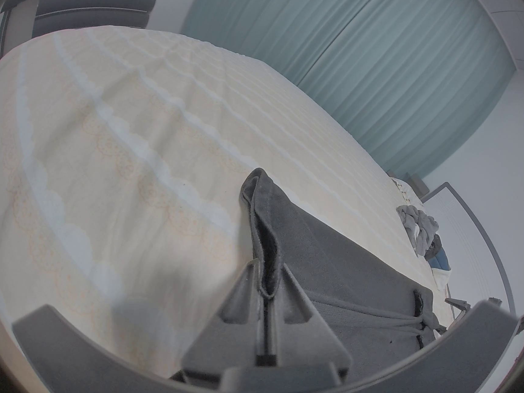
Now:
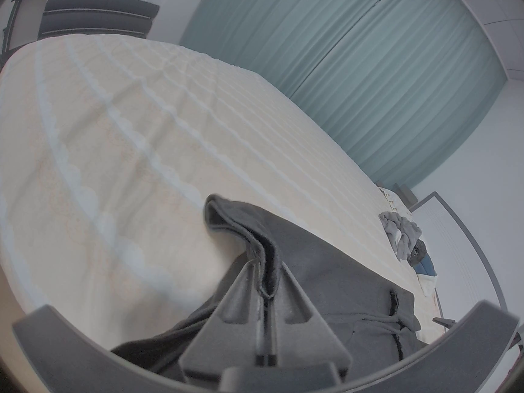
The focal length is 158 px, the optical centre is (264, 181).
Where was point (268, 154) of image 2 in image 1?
[293, 151]
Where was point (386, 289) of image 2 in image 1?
[410, 289]
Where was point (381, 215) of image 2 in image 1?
[398, 209]
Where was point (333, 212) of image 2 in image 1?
[362, 213]
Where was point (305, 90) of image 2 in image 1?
[312, 78]
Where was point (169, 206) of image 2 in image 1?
[190, 240]
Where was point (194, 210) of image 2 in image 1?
[224, 240]
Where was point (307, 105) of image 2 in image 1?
[315, 93]
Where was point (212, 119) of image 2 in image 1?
[227, 112]
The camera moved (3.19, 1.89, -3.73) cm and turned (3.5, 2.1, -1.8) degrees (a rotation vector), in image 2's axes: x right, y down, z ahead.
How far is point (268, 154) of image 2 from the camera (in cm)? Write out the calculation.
Match in image 1: (293, 151)
Lens distortion: small
Corrected for the turn = (293, 151) rotated by (-3.5, -2.1, 1.8) degrees = (288, 162)
Disparity in x = 288 - 268 = 20 px
Pixels from centre = 288 - 264 = 24 px
Depth = (focal length * move right - pixels from centre * move ahead) / disparity = (158 * 3.19 - 24 * (-3.73)) / 20 = (504.02 - (-89.52)) / 20 = 593.54 / 20 = 29.7 cm
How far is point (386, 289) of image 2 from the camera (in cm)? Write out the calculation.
Match in image 1: (410, 289)
Lens distortion: too large to triangulate
Depth by eye ≈ 23.0 cm
